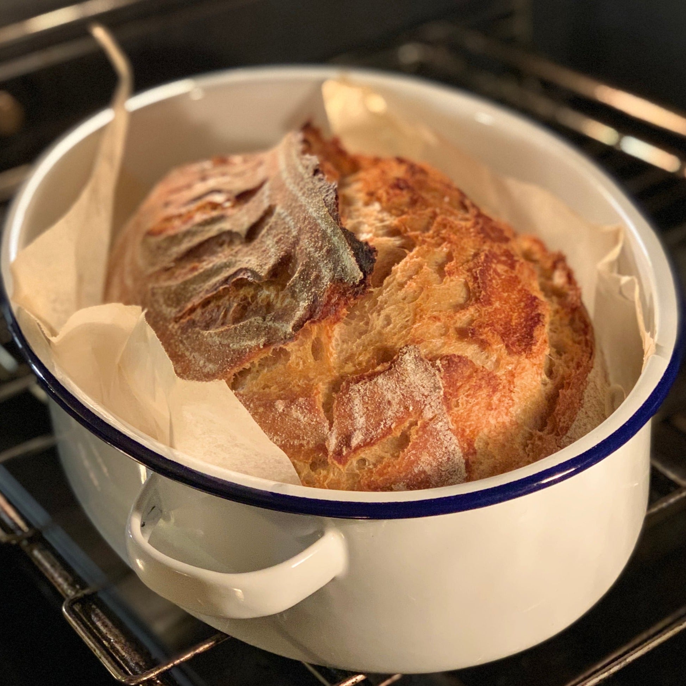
Q: what length is the sourdough bread loaf at (361, 315)
(in millimeters)
A: 207 mm
Q: Which of the pot handle at (225, 584) and the sourdough bread loaf at (361, 315) is the camera farther from?
A: the sourdough bread loaf
